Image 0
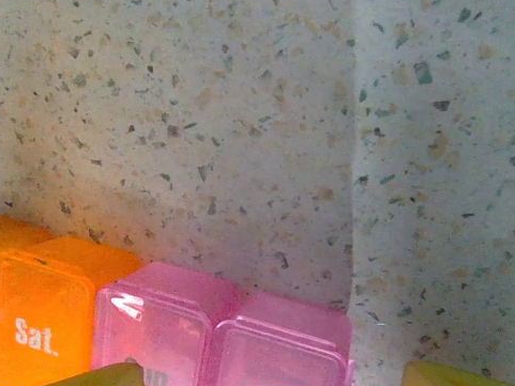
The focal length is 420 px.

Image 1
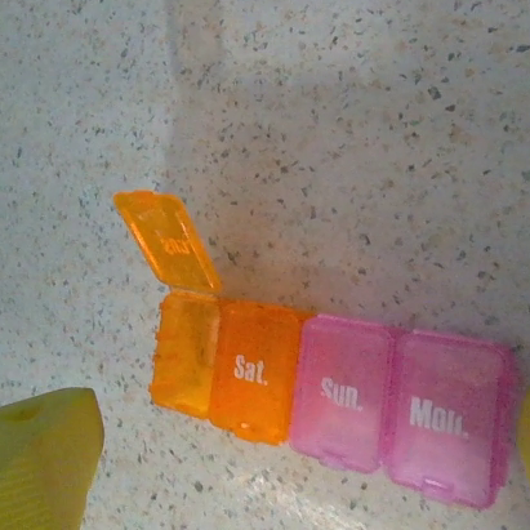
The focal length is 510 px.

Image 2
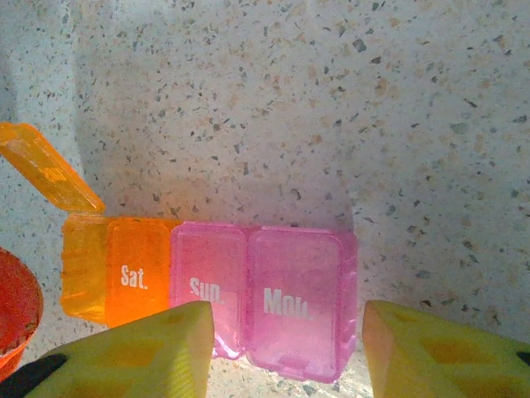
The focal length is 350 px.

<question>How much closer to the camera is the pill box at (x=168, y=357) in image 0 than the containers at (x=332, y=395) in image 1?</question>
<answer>5.0 cm</answer>
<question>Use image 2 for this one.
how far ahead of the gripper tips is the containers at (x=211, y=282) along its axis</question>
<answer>1.2 cm</answer>
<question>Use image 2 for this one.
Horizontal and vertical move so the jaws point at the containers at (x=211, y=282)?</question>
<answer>left 2.3 cm, up 0.2 cm</answer>
